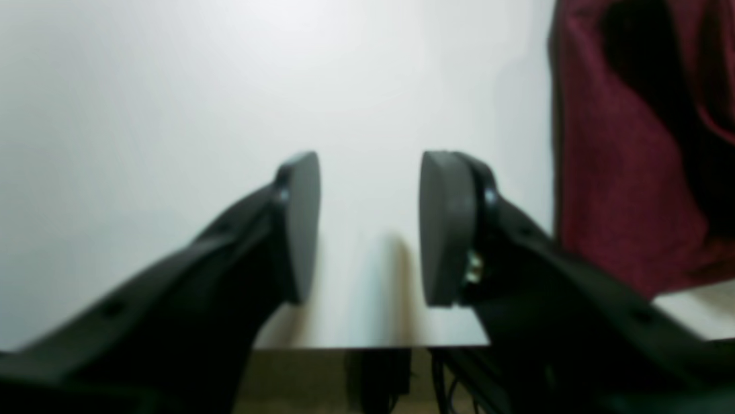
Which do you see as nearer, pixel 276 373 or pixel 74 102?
pixel 74 102

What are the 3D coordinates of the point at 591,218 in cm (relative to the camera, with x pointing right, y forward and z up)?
(9.4, 15.2, -0.5)

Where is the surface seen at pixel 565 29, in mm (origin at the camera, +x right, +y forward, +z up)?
(84, 150, 75)

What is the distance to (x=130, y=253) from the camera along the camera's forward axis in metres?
0.14

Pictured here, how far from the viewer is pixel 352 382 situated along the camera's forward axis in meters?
0.90

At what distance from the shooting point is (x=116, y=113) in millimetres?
134

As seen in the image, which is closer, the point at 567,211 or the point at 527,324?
the point at 527,324

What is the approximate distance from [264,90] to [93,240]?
84 mm

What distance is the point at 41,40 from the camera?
128 millimetres

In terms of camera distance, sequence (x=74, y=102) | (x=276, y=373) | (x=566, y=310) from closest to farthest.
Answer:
1. (x=566, y=310)
2. (x=74, y=102)
3. (x=276, y=373)

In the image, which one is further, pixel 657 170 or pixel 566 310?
pixel 657 170

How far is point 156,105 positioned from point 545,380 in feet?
0.49

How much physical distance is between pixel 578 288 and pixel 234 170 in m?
0.12

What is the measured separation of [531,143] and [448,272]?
0.11 m

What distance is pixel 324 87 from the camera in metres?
0.15

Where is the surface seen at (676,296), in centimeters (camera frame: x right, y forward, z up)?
(15.7, 18.1, -4.5)

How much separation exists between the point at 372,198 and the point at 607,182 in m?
0.10

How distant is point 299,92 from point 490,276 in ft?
0.34

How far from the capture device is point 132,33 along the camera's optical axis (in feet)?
0.44

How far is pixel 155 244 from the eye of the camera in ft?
0.46

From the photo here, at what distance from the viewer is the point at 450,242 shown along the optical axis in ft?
0.27

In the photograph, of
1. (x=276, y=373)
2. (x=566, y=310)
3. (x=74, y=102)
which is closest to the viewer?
(x=566, y=310)

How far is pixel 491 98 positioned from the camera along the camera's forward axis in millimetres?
160
